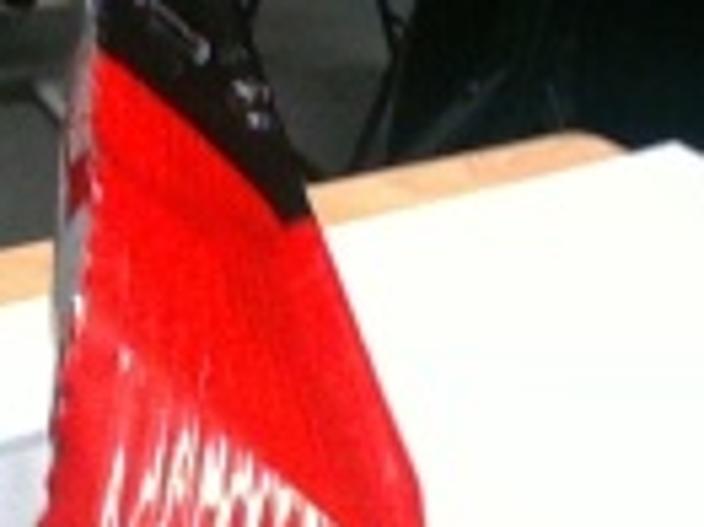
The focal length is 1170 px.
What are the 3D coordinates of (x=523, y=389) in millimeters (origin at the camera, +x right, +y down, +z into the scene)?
(63, 48, 446)

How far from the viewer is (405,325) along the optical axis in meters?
0.469

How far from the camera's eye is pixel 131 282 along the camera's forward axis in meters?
0.083

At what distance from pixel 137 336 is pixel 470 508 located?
318 millimetres

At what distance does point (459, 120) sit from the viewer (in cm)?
160.4

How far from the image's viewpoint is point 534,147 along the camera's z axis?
0.673 meters

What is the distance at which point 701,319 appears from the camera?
0.514 meters

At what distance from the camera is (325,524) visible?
0.078m

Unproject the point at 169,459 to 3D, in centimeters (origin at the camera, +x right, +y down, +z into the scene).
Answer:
(-1.2, 1.3, 7.6)

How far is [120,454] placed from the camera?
7.5cm

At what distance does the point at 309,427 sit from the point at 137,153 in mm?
28

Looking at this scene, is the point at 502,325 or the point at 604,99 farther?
the point at 604,99

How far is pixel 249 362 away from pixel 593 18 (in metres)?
1.498

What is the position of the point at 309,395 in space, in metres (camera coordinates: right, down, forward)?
(-0.003, 0.010, 0.087)

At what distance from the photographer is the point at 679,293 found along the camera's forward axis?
532mm

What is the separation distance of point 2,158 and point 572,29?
2.899 feet

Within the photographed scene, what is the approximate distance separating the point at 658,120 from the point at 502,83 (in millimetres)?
212

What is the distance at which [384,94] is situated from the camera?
66.90 inches

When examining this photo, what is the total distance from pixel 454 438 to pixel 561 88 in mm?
1226
